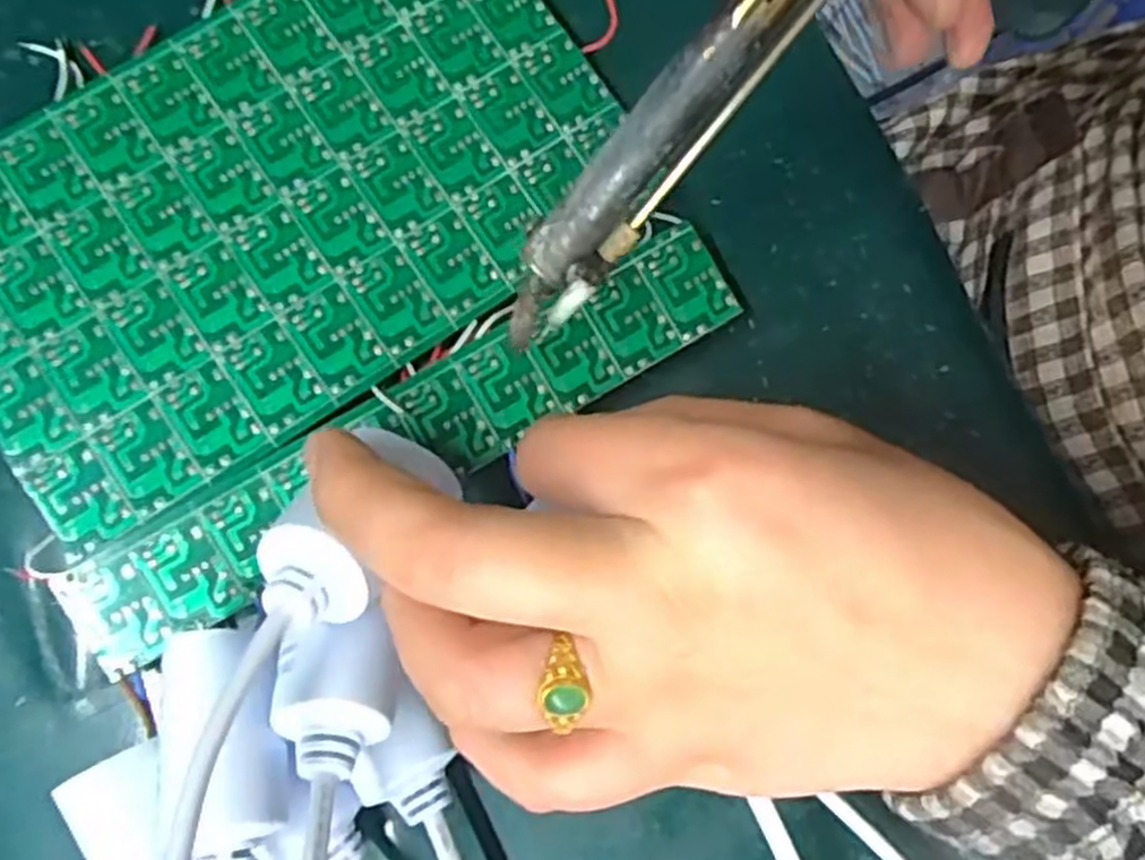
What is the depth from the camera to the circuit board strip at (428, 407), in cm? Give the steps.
Edge pixels: (78, 634), (716, 262)
Physical span across the view ≈ 19.5 cm
Span in the image = sqrt((716 - 78)^2 + (634 - 262)^2) = 739 px
Focal length ≈ 890 px
Distance from the camera = focal length * physical span / span in the image = 890 * 19.5 / 739 = 23.5 cm
